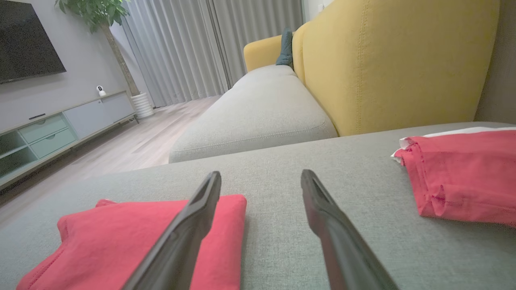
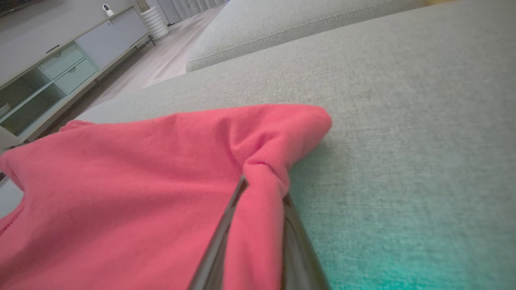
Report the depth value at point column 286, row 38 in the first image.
Measured from the camera, point column 286, row 38 in the first image is 208 cm away.
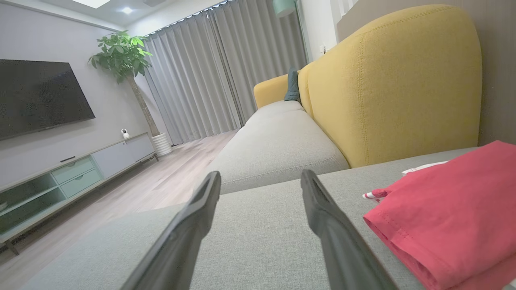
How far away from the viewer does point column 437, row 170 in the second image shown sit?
Looking through the camera, point column 437, row 170 in the second image shown is about 8 cm away.
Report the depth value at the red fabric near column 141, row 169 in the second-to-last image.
Looking through the camera, the red fabric near column 141, row 169 in the second-to-last image is about 11 cm away.
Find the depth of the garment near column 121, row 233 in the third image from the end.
The depth of the garment near column 121, row 233 in the third image from the end is 20 cm.
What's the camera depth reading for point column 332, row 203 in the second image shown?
From the lens, point column 332, row 203 in the second image shown is about 9 cm away.
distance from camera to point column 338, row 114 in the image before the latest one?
The estimated depth of point column 338, row 114 in the image before the latest one from the camera is 12 cm.
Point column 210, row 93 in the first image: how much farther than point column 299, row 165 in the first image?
Compared with point column 299, row 165 in the first image, point column 210, row 93 in the first image is farther from the lens by 340 cm.
